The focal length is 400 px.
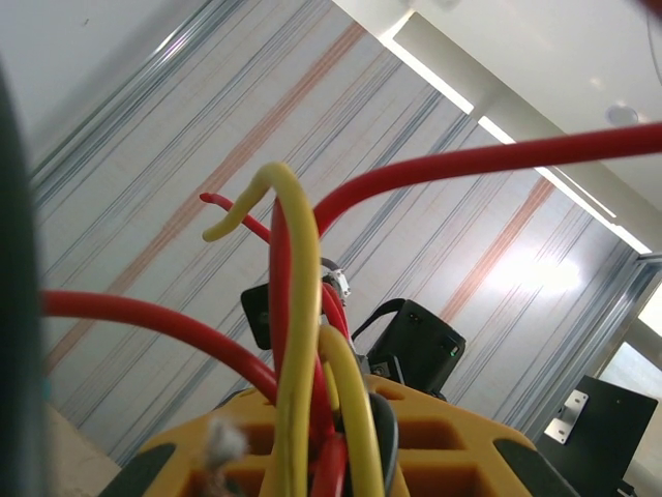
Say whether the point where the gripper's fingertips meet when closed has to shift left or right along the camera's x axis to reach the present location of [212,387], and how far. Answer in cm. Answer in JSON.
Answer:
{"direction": "left", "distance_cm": 21.6}

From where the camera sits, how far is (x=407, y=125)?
2.787 feet

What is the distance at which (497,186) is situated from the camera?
848mm

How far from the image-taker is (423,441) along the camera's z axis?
0.073m

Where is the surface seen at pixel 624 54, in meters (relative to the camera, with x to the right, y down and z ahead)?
(1.144, -0.736, 1.534)

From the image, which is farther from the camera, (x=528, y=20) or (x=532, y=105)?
(x=532, y=105)

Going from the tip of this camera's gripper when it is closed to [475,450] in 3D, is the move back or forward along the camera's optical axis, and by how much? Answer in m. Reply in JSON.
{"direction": "back", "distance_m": 0.033}

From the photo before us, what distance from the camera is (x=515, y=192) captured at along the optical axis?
2.787 feet

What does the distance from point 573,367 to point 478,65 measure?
191.4 centimetres

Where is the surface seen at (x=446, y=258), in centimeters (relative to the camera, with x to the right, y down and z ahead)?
(24.4, 2.5, 82.2)

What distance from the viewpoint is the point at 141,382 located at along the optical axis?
0.746 m

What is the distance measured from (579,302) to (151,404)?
2.863ft

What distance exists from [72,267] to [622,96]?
206.0 centimetres

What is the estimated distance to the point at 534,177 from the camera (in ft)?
2.810

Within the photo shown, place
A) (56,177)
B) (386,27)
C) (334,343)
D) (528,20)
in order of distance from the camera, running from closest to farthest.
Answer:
(334,343) → (56,177) → (528,20) → (386,27)

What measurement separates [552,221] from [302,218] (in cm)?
91.6

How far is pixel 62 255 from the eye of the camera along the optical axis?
30.01 inches

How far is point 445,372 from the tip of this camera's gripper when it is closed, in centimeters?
24.6

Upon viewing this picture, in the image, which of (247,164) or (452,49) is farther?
(452,49)

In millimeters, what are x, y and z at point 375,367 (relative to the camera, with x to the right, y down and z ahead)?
(33, 81, 271)

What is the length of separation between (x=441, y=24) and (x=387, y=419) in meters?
2.424

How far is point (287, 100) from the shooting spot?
83.4 cm

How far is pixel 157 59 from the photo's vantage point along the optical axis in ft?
2.652

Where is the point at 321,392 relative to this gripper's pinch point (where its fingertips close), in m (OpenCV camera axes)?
(-0.002, -0.009, -0.023)

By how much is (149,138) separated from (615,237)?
3.261 feet

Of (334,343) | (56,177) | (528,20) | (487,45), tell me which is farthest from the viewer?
(487,45)
